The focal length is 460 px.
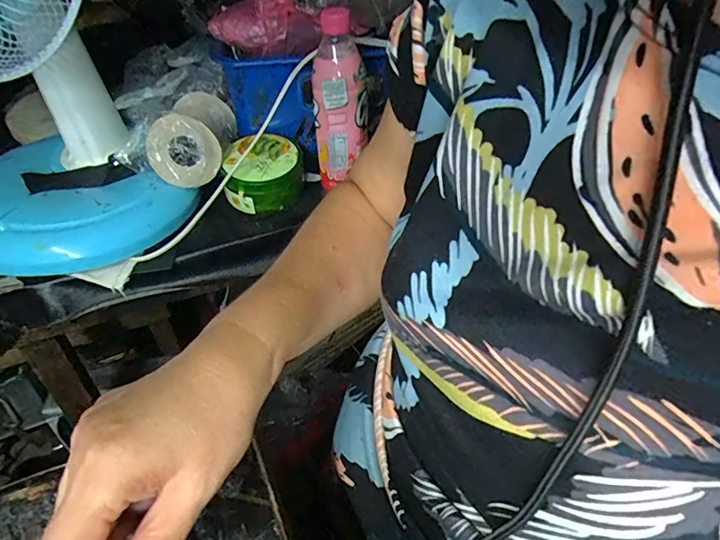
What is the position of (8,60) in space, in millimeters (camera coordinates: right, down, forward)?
(-312, -185, 385)

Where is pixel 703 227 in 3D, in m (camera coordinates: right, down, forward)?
(0.100, -0.012, 0.142)

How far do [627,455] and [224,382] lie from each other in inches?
6.34

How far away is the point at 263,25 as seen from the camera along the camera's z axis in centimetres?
55.5

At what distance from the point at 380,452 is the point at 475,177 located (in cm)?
18.5

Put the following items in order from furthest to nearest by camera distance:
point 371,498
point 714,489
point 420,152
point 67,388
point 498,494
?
point 67,388 > point 371,498 > point 420,152 > point 498,494 > point 714,489

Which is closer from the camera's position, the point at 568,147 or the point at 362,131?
the point at 568,147

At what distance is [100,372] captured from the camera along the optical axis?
82.5 centimetres

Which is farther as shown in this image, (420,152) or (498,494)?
(420,152)

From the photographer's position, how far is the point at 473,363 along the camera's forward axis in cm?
20.3

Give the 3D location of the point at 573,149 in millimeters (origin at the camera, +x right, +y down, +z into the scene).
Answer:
(76, -43, 171)

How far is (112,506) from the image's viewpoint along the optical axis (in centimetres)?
17.4

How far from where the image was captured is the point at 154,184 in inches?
21.29

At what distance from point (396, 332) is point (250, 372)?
0.250 ft

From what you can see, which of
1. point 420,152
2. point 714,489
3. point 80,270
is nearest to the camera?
point 714,489

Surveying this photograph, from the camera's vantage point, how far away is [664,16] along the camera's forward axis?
0.466ft

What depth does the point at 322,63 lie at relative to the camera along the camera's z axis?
489 mm

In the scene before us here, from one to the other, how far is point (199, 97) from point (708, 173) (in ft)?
1.923

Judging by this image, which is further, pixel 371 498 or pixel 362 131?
pixel 362 131

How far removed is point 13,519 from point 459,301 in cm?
25.0

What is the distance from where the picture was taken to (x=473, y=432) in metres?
0.213

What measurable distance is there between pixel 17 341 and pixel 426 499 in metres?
0.518

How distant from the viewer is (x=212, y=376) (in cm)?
20.7
